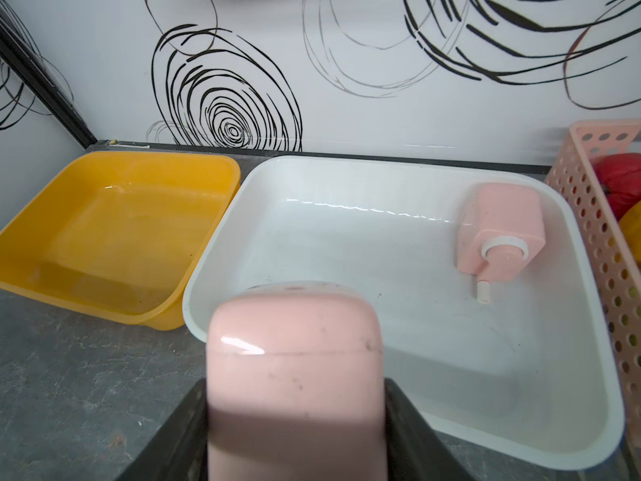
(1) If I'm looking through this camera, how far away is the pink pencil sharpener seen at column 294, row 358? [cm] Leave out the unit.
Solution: 7.4
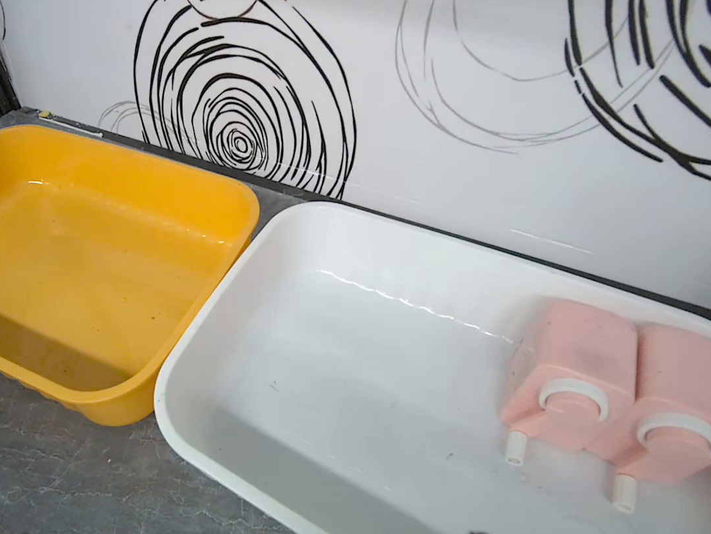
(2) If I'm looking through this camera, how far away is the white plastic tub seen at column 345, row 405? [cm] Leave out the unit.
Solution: 35.1
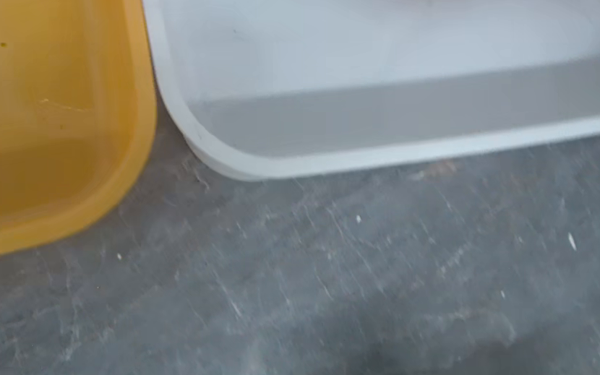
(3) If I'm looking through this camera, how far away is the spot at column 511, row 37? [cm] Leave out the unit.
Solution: 35.1
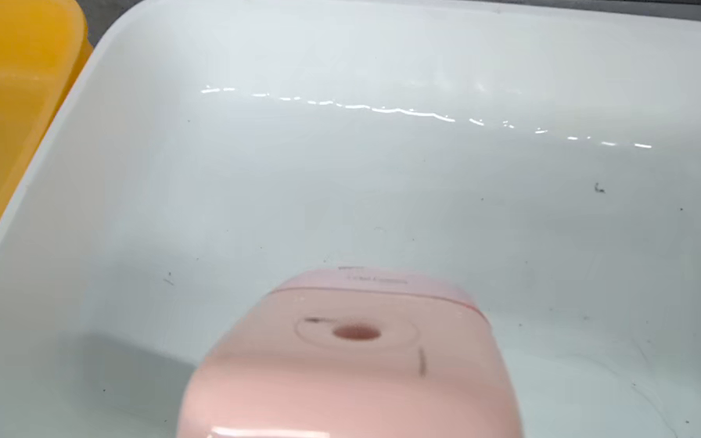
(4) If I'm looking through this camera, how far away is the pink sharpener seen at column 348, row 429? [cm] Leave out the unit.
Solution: 7.1
